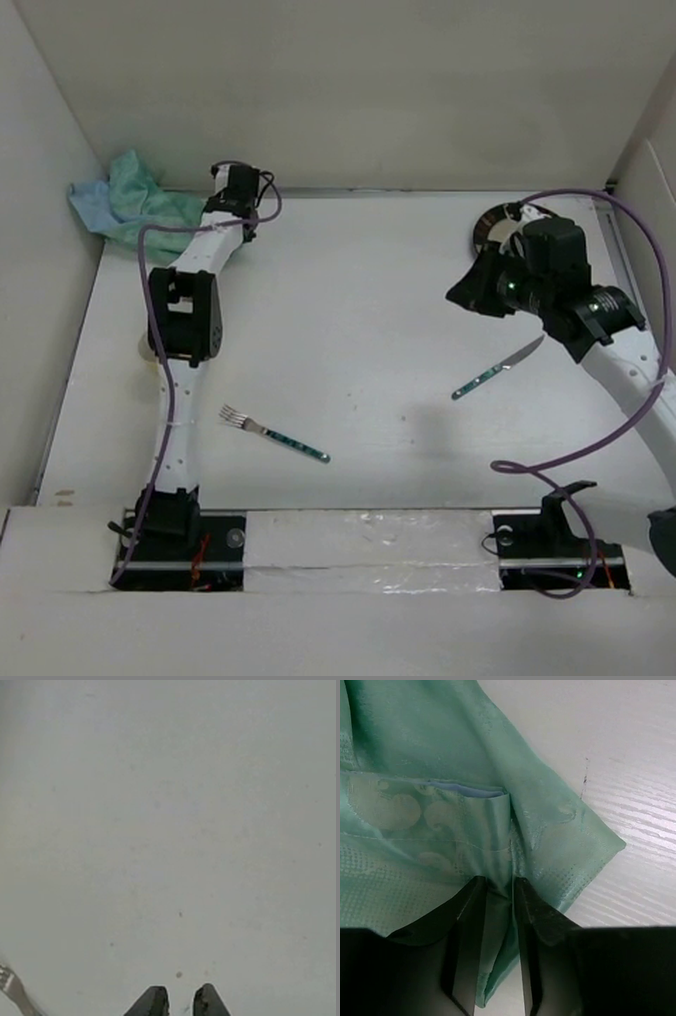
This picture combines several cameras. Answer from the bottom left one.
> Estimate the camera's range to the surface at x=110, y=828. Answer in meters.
Approximately 0.474 m.
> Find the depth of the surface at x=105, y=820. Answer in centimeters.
Approximately 47.7 cm.
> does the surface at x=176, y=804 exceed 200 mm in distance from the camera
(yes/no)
Yes.
